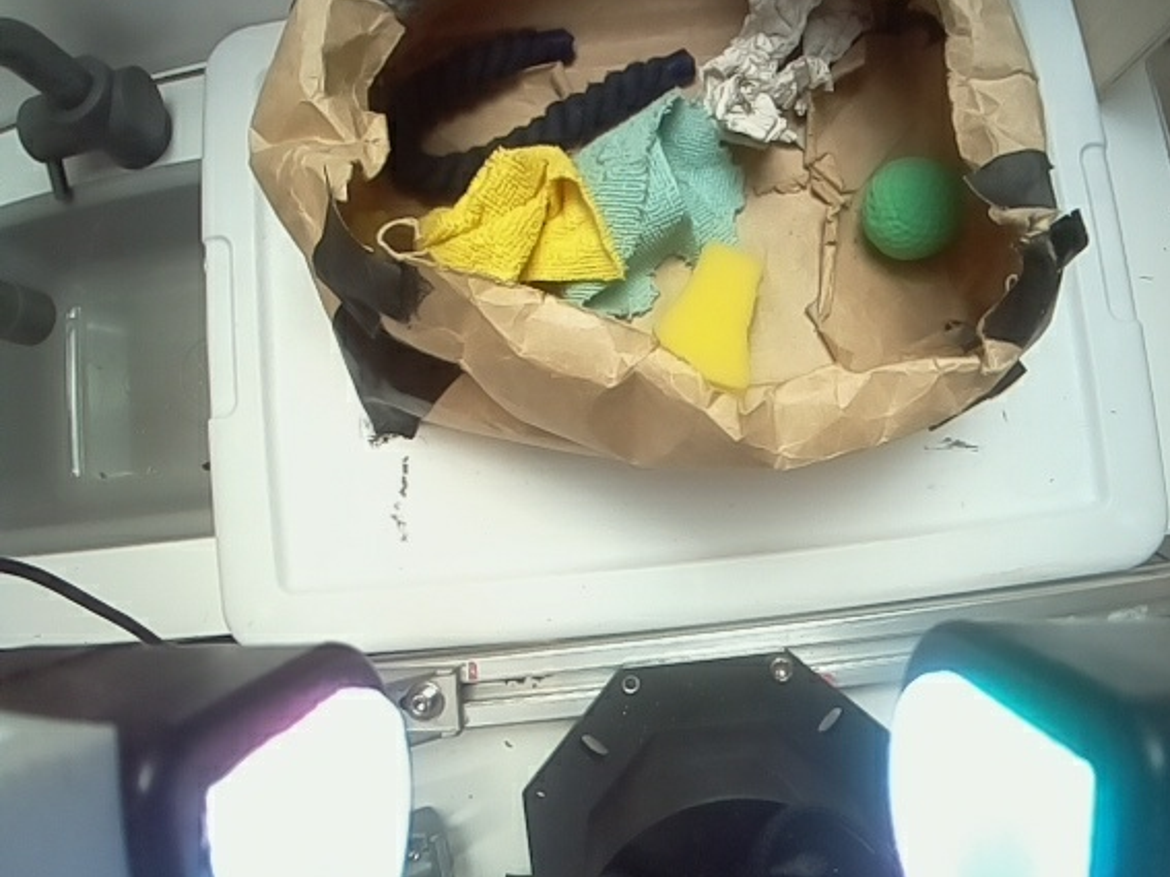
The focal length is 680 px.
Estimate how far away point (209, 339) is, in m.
0.308
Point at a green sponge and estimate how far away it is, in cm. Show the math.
Position in the image: (915, 207)
Endpoints: (912, 155), (912, 261)
Size in the image = 261 − 155 = 106 px
Real size ≈ 4.1 cm
Distance = focal length × real size / size in the image = 680 × 4.1 / 106 = 26.3 cm
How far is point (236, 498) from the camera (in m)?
0.301
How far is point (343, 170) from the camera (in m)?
0.203
